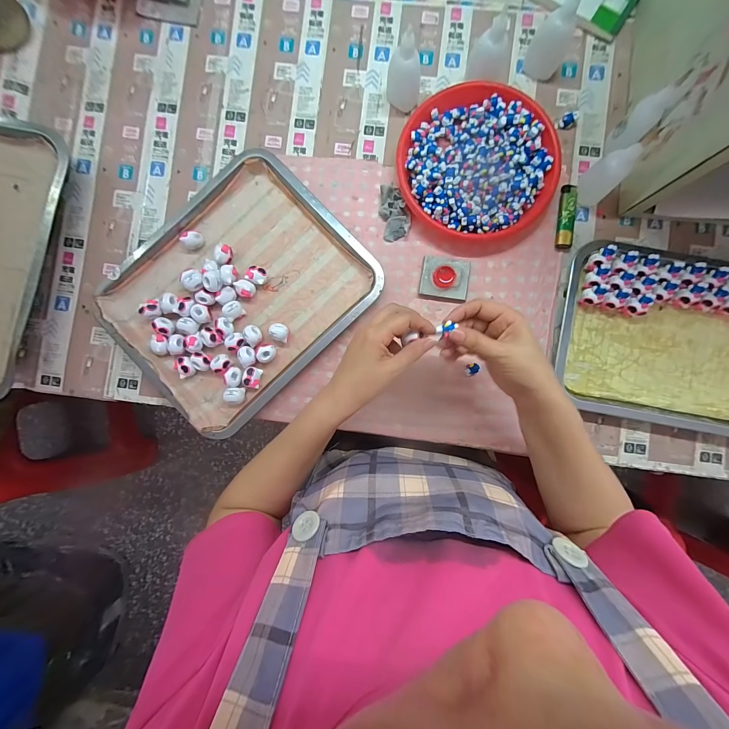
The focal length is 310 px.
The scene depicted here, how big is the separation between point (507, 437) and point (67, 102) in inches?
28.22

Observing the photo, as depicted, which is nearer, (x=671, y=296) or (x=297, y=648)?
(x=297, y=648)

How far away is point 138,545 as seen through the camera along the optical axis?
113.3 cm

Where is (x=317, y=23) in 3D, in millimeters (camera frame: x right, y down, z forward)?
(-63, -456, 415)

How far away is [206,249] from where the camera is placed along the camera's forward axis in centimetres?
41.6

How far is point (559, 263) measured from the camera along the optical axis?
40.3cm

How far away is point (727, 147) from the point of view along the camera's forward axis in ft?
0.92

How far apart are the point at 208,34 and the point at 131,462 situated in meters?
1.17

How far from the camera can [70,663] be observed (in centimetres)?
96.7

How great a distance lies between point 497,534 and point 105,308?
500 mm

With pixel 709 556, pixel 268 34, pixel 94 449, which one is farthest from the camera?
pixel 94 449

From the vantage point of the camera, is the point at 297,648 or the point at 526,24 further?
the point at 526,24

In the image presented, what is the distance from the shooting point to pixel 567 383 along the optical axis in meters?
0.39

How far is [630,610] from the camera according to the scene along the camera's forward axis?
0.637ft

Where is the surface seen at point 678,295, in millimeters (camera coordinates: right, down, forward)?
(384, -85, 380)

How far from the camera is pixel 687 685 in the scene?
0.16m

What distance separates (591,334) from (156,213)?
592 millimetres

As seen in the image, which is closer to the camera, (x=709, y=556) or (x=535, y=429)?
(x=535, y=429)

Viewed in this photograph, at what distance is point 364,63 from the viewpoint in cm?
41.6

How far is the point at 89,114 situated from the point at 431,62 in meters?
0.46

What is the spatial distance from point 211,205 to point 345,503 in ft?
1.32

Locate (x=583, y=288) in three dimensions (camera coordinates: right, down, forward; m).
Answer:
(0.277, -0.096, 0.393)

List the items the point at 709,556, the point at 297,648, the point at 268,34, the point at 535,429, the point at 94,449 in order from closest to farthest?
the point at 297,648 < the point at 535,429 < the point at 268,34 < the point at 709,556 < the point at 94,449
